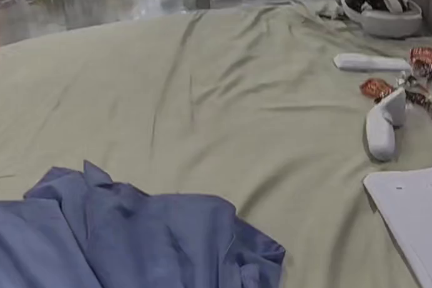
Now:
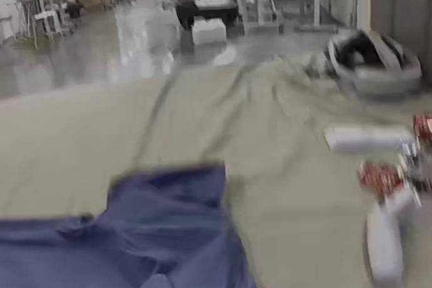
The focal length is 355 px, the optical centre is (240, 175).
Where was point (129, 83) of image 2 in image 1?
[156, 19]
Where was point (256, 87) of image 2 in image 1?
[274, 23]
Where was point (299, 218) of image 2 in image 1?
[310, 113]
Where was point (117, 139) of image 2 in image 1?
[150, 59]
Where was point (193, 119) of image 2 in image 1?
[217, 45]
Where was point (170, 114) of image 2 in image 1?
[196, 42]
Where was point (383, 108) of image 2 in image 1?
[386, 44]
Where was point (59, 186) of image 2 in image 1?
[101, 93]
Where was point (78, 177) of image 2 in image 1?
[118, 86]
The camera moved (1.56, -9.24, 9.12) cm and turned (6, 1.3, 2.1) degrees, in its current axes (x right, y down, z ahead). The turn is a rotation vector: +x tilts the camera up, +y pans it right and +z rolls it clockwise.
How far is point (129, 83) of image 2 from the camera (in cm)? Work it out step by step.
In image 1: (156, 19)
Lens distortion: too large to triangulate
Depth ≈ 90.3 cm
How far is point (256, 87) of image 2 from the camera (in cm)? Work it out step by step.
In image 1: (274, 23)
Lens distortion: too large to triangulate
Depth ≈ 78.8 cm
